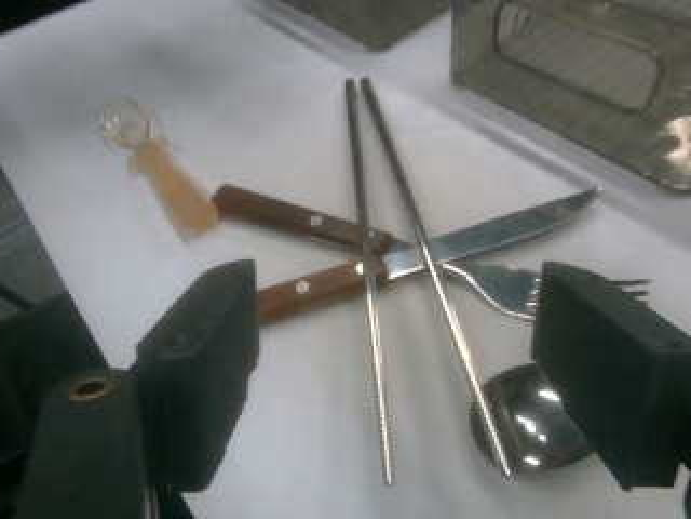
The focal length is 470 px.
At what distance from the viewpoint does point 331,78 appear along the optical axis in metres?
0.310

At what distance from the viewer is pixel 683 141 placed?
0.198 meters

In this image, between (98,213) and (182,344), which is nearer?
(182,344)

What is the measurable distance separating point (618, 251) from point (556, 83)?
0.089 m

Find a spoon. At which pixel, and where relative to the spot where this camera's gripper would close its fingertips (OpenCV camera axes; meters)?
(532, 427), offset (0.054, 0.052, 0.050)

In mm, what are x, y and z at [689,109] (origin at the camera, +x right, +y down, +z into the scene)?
(141, -61, 187)

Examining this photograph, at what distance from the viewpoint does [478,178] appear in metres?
0.242

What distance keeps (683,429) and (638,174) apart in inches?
7.69

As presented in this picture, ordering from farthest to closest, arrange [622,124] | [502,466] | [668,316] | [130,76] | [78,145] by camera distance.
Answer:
[130,76]
[78,145]
[622,124]
[668,316]
[502,466]

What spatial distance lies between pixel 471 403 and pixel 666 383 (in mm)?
116

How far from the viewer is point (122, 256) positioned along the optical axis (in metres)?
0.243

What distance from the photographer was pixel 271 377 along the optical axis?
0.633ft

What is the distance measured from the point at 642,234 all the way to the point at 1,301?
4.162ft

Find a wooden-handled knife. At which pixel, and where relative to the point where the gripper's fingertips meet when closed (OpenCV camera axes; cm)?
(458, 247), offset (4.0, -1.2, 9.7)

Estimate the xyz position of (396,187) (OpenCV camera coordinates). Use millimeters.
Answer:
(27, -38, 247)

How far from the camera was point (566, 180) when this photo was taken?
0.233m

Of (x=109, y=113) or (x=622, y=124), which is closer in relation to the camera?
(x=622, y=124)

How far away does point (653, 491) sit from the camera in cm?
15.1

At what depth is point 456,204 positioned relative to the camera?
0.234 m
